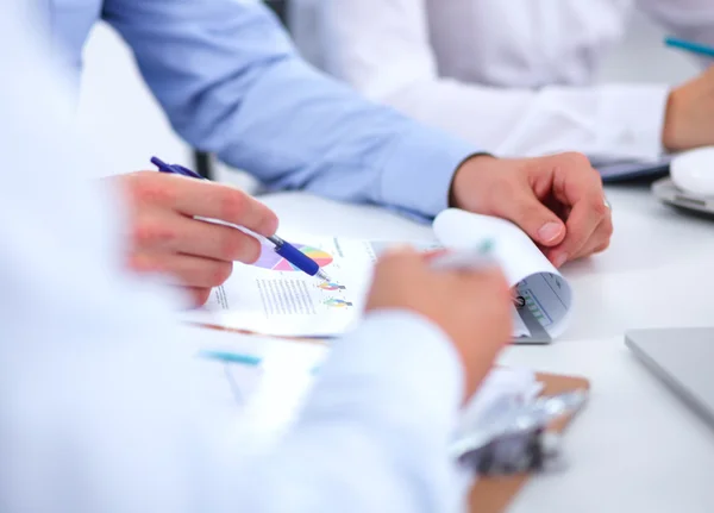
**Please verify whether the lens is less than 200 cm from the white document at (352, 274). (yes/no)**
yes

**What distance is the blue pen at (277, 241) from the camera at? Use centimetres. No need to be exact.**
~91 cm

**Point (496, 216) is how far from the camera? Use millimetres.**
~1026 mm

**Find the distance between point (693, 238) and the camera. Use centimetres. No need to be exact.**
~106 cm

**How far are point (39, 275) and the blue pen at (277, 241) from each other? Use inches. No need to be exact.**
~14 in

